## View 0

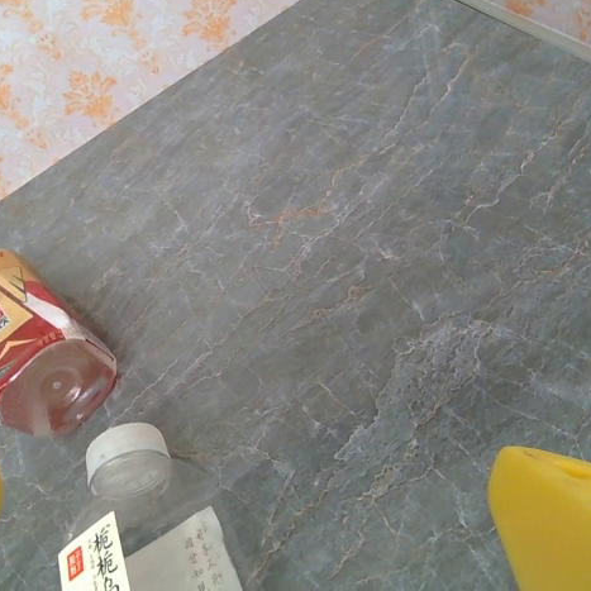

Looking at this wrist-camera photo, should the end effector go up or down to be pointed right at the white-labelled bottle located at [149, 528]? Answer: down
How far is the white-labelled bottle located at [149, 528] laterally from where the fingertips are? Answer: left by 48 mm
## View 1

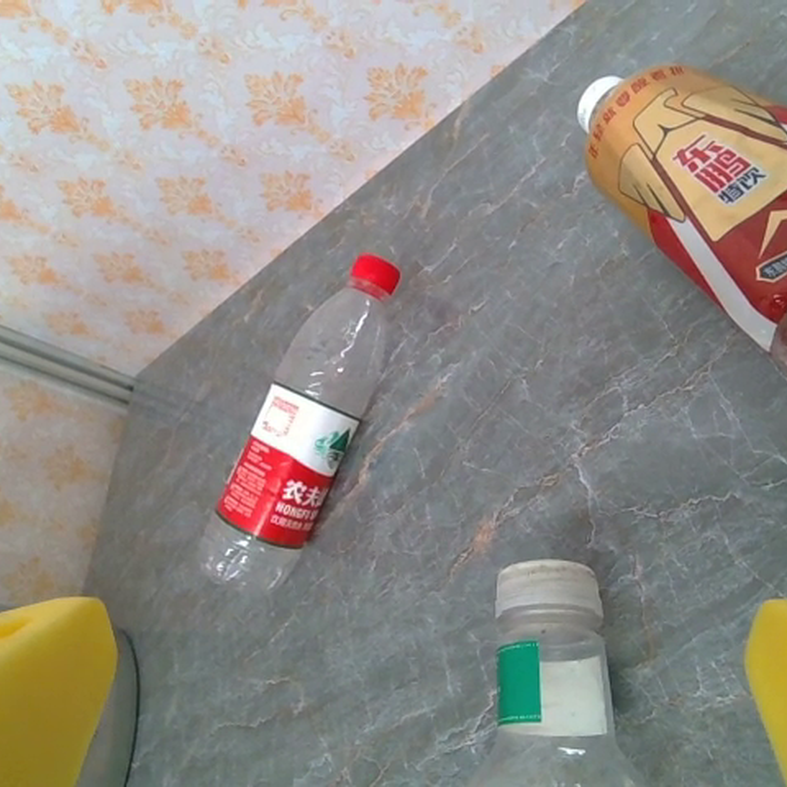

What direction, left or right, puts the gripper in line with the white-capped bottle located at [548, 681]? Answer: right
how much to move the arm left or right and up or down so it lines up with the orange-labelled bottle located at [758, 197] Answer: right by 111 mm and up by 36 mm
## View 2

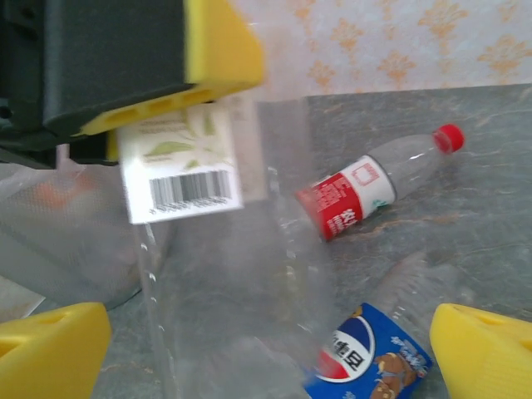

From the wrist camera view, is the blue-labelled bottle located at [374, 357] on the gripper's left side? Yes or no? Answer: no
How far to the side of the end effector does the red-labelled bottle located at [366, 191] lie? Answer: right by 99 mm
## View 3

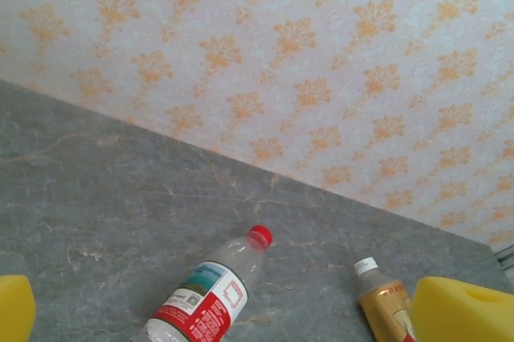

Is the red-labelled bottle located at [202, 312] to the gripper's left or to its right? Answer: left
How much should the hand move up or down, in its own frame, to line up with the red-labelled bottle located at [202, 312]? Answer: down by 226 mm
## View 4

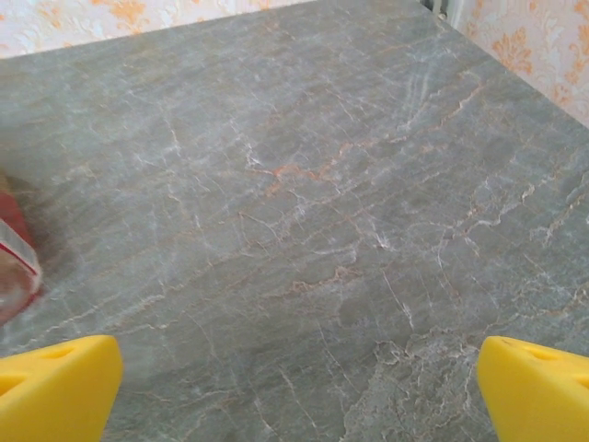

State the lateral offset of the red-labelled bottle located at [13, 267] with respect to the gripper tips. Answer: left by 132 mm
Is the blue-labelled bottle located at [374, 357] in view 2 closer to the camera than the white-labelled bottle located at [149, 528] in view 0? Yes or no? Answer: yes
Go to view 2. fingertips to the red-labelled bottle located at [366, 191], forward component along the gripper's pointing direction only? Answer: 233 mm
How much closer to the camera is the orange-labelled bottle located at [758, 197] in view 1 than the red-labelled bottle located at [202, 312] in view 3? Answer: 152 mm
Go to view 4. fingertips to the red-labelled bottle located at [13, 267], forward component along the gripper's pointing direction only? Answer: 69 mm
